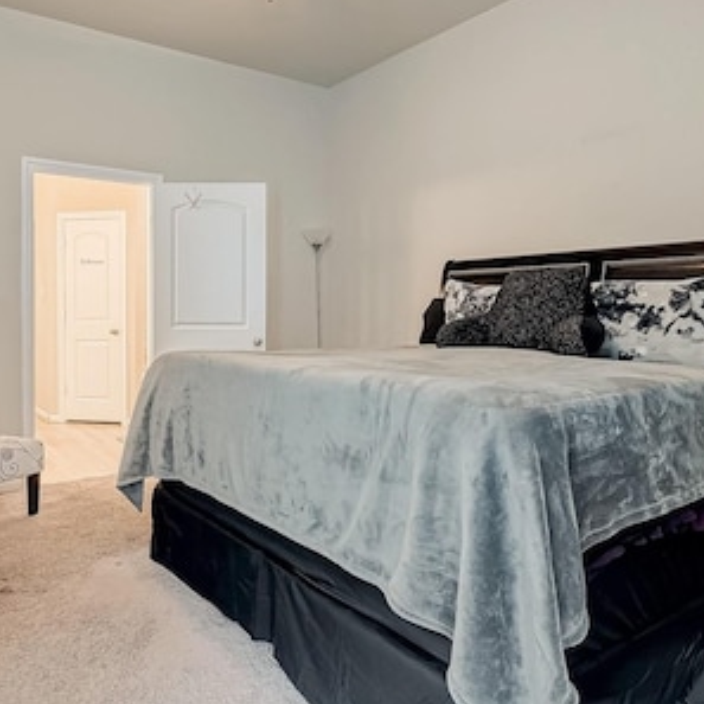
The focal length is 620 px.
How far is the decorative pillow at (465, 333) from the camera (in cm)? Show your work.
Edges: (436, 334), (489, 331)
Actual size ≈ 27.3 cm
Size in the image = √((489 − 436)² + (334 − 331)²) = 53 px
Distance = focal length × actual size / size in the image = 620 × 27.3 / 53 = 319.4 cm
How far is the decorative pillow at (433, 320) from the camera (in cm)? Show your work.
Edges: (437, 296), (430, 344)
Actual size ≈ 29.6 cm
Size in the image = √((437 − 430)² + (344 − 296)²) = 49 px
Distance = focal length × actual size / size in the image = 620 × 29.6 / 49 = 374.5 cm
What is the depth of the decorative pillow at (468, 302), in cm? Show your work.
Edges: (443, 290), (500, 290)
Actual size ≈ 32.5 cm
Size in the image = 500 − 443 = 57 px
Distance = focal length × actual size / size in the image = 620 × 32.5 / 57 = 353.5 cm
